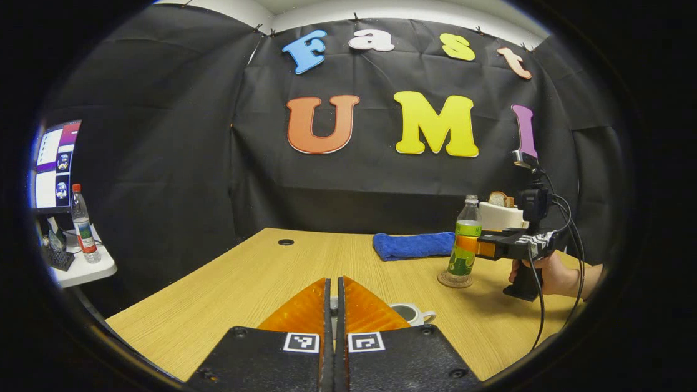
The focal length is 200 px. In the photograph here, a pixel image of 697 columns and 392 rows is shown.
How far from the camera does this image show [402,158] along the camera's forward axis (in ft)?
2.361

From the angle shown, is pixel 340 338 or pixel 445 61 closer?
pixel 340 338

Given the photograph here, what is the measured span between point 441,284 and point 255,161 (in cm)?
84.3

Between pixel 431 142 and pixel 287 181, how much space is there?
59.6 centimetres

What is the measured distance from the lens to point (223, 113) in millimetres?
716

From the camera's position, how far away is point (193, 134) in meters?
0.603

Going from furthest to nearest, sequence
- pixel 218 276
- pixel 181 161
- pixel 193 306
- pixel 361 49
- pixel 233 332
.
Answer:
pixel 361 49 > pixel 181 161 > pixel 218 276 > pixel 193 306 > pixel 233 332

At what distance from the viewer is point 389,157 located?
0.727 metres

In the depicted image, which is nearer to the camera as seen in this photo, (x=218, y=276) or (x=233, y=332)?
(x=233, y=332)

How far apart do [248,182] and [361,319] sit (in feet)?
2.905

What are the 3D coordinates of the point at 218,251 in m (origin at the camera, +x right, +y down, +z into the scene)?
(-0.590, 0.294, 0.741)

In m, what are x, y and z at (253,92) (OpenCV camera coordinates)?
(-0.455, -0.582, 0.777)

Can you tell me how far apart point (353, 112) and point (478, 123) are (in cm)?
53.0

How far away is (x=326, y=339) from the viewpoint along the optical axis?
0.228 feet

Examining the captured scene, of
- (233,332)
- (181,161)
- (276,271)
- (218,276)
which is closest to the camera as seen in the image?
(233,332)

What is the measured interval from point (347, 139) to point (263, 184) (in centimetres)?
42.3

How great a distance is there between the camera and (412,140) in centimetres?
71.1

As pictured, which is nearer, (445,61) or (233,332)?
(233,332)

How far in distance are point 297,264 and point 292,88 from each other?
0.866m

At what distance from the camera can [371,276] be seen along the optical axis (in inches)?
16.54

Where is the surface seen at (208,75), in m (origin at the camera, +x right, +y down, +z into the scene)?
(-0.632, -0.643, 0.588)

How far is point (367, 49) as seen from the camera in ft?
2.375

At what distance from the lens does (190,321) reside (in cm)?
16.6
